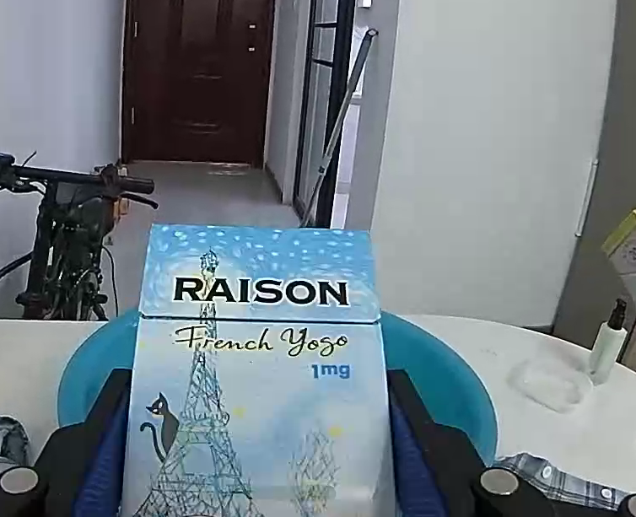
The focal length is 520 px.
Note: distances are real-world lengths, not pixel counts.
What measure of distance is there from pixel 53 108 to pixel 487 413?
2.205 meters

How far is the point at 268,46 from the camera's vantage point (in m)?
3.982

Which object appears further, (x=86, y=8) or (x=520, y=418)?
(x=86, y=8)

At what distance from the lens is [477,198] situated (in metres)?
1.848

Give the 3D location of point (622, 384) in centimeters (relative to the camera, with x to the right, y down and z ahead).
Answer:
(43.0, 17.5, 62.2)

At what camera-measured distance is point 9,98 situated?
1.464 meters

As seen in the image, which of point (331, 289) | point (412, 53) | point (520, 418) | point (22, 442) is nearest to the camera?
point (331, 289)

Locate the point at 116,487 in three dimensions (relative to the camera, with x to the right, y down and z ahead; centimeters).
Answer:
(-3.8, 4.5, 8.8)

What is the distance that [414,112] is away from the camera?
166.7 cm

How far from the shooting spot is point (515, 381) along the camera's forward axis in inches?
24.16

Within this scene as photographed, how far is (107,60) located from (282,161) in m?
1.457

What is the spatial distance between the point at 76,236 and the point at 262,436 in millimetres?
1468

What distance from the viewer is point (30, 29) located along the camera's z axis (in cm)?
157.0

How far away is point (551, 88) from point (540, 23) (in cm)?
24.8

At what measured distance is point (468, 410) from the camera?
40.4 centimetres

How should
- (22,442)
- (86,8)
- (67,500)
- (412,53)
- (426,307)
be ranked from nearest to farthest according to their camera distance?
(67,500), (22,442), (412,53), (426,307), (86,8)

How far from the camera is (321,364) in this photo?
11.0 cm

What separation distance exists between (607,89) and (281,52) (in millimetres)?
2626

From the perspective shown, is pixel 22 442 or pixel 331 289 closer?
pixel 331 289

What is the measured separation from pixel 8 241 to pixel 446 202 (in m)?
1.555

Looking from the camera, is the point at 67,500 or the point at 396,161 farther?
the point at 396,161

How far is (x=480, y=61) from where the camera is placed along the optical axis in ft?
5.353

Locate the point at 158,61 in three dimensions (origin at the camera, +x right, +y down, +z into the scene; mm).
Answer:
(-1269, -1605, 3842)
